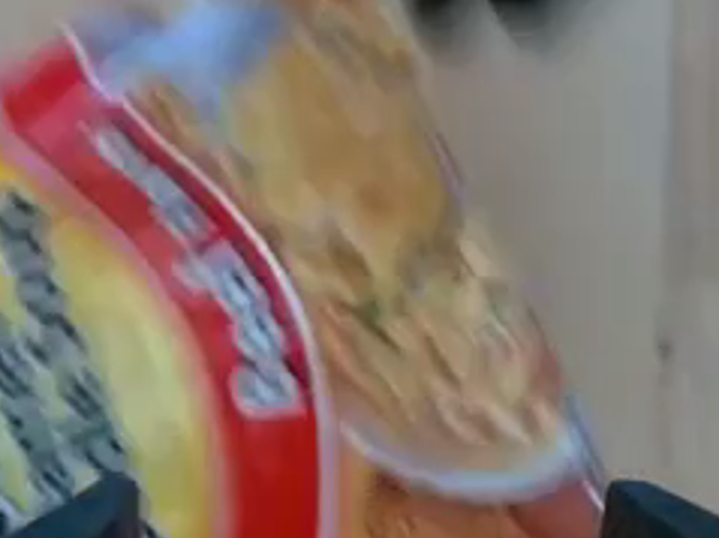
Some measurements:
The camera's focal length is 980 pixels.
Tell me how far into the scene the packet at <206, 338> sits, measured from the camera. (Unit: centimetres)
It's about 15.1 centimetres away.
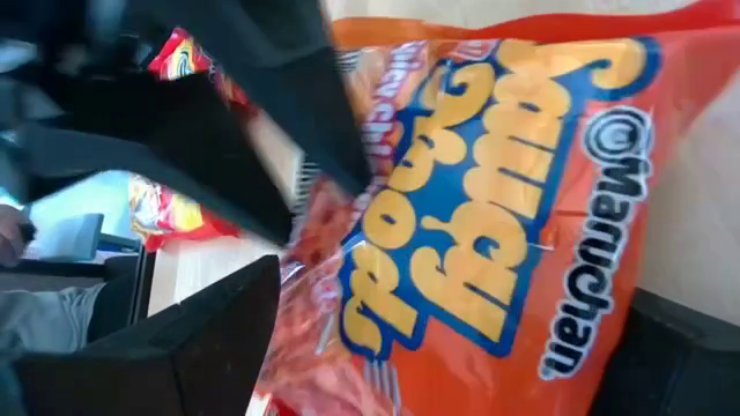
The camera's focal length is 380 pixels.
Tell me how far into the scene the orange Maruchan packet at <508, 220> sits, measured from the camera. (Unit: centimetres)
It's about 7.1 centimetres away.
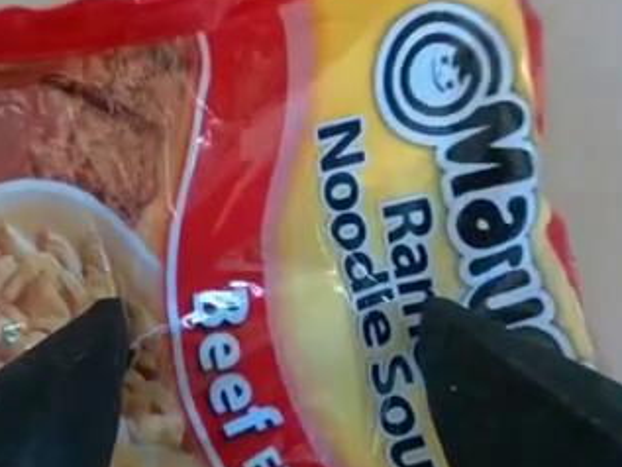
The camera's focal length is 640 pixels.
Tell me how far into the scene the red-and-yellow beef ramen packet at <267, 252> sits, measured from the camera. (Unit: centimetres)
It's about 10.3 centimetres away.
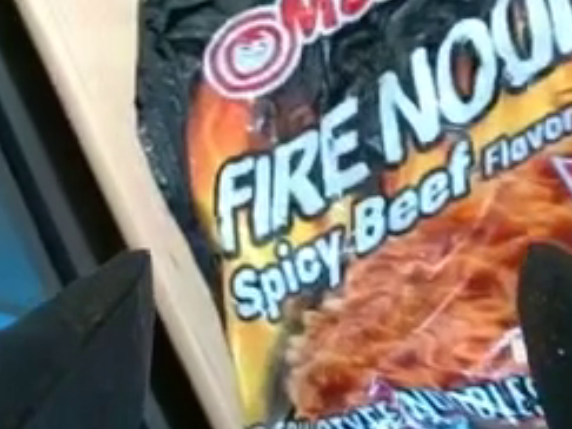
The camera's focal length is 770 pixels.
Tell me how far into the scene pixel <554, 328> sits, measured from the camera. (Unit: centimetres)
It's about 9.5 centimetres away.
